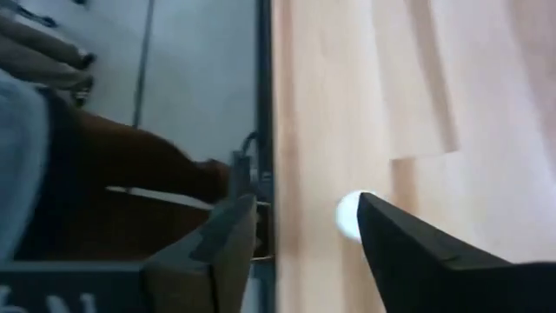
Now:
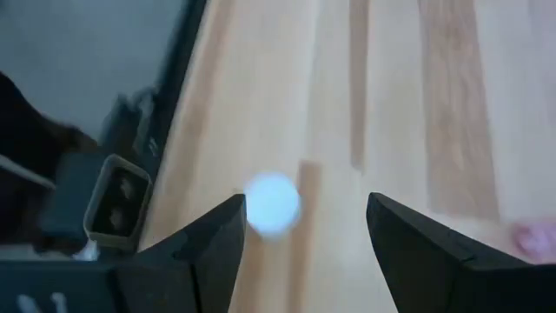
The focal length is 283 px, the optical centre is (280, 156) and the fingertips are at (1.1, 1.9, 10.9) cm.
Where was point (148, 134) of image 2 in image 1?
[259, 169]
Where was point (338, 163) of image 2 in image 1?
[428, 152]
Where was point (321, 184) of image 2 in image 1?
[415, 177]
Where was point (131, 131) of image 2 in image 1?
[247, 174]
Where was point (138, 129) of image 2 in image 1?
[251, 171]
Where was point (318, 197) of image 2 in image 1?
[416, 190]
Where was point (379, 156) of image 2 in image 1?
[473, 130]
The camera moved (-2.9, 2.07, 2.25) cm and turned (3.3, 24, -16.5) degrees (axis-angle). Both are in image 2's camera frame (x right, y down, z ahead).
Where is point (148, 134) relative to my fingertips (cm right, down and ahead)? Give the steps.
Match in image 1: (259, 169)
Lens distortion: small
With the camera's turn undone = (259, 169) rotated by (-3.3, -24, 16.5) degrees = (123, 162)
Parallax in y = 162 - 134 = 28 px
Pixels from centre = 162 - 156 = 6 px
Depth = (focal length * move down - pixels from centre * move ahead) / parallax = (283 * 2.07 - 6 * 2.25) / 28 = (585.81 - 13.5) / 28 = 572.31 / 28 = 20.4 cm
Right of the camera = (x - centre x) * depth / focal length = (148 - 280) * 20.4 / 283 = -9.5 cm
Down from the camera = (y - centre y) * depth / focal length = (134 - 156) * 20.4 / 283 = -1.6 cm
From the fingertips = (right, down, depth) - fingertips = (-9.5, -1.6, 20.4) - (1.1, 1.9, 10.9) = (-10.6, -3.5, 9.5) cm
Would the fingertips close on that exact spot? no
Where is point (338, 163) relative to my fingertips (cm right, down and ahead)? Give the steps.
Match in image 1: (428, 152)
Lens distortion: small
With the camera's turn undone = (428, 152) rotated by (-3.3, -24, 16.5) degrees = (293, 190)
Parallax in x = 293 - 338 = -45 px
Pixels from centre = 293 - 280 = 13 px
Depth = (focal length * move right - pixels from centre * move ahead) / parallax = (283 * (-2.9) - 13 * 2.25) / (-45) = (-820.7 - 29.25) / (-45) = -849.95 / (-45) = 18.9 cm
Right of the camera = (x - centre x) * depth / focal length = (338 - 280) * 18.9 / 283 = 3.9 cm
Down from the camera = (y - centre y) * depth / focal length = (163 - 156) * 18.9 / 283 = 0.5 cm
From the fingertips = (right, down, depth) - fingertips = (3.9, 0.5, 18.9) - (1.1, 1.9, 10.9) = (2.8, -1.4, 8.0) cm
Would the fingertips close on that exact spot? no
